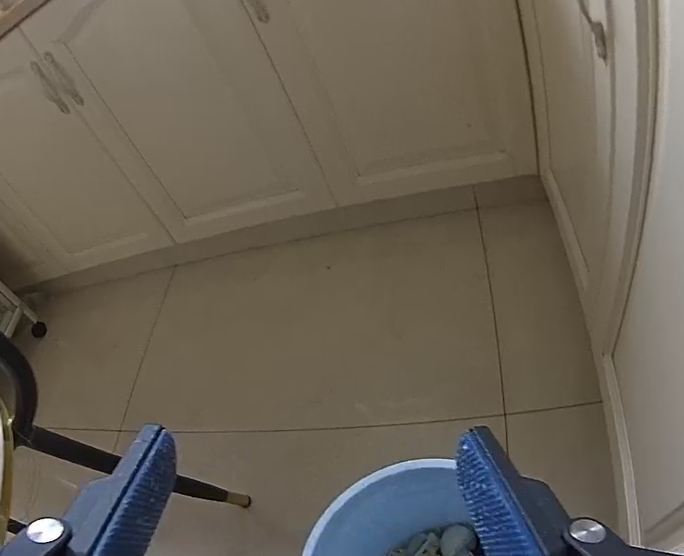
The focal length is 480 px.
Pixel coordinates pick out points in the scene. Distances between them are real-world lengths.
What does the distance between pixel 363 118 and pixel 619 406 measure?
0.64 metres

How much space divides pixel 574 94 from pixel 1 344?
2.269 ft

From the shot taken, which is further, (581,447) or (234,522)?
(234,522)

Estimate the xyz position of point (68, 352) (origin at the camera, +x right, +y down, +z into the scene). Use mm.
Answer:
(-740, 195, 1147)

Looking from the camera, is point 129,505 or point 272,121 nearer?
point 129,505

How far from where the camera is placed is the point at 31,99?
2.668 ft

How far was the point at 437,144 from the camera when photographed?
88.3 centimetres

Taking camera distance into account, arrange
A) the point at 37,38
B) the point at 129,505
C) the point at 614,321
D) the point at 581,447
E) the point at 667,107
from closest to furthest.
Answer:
the point at 129,505 < the point at 667,107 < the point at 614,321 < the point at 581,447 < the point at 37,38

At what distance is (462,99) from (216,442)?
767mm

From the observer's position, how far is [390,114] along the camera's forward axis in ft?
2.76

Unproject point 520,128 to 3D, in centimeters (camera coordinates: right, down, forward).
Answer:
(33.3, -28.1, 82.9)

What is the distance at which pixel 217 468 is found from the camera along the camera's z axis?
0.80 metres

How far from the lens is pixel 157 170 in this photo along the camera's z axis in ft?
3.16

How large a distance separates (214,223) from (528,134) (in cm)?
70.8

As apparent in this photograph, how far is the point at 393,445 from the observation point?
73.1 centimetres

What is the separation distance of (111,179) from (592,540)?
1107mm

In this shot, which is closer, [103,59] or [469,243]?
[103,59]

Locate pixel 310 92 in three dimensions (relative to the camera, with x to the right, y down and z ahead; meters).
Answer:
(-0.053, -0.333, 0.816)

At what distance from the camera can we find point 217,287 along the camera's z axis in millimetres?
1110

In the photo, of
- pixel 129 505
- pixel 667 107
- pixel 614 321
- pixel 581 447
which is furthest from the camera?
pixel 581 447

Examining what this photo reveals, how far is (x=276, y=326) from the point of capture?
0.97 metres

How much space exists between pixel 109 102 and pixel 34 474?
33.97 inches

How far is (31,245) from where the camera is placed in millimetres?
1153
